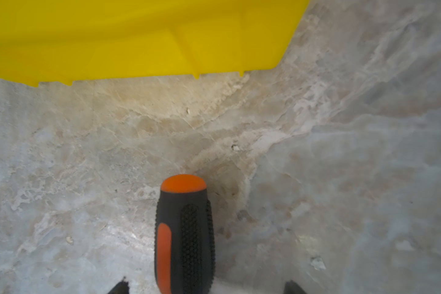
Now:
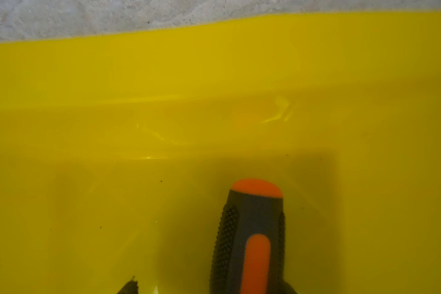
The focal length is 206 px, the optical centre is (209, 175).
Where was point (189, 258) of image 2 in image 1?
out of view
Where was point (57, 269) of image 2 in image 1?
out of view
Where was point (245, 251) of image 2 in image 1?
moved
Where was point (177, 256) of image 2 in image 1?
out of view
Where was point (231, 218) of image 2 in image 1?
moved
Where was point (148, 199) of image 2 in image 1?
out of view
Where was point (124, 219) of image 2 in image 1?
out of view
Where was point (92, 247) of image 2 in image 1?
out of view
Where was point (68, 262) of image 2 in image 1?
out of view
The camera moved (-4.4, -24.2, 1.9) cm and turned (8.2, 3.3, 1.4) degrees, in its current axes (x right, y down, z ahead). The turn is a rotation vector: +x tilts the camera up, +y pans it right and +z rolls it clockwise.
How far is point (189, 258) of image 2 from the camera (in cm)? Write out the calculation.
Match in image 1: out of view, so can't triangulate
Estimated depth: about 10.9 cm
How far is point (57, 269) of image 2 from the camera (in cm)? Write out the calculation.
Match in image 1: out of view, so can't triangulate
Estimated depth: about 11.4 cm
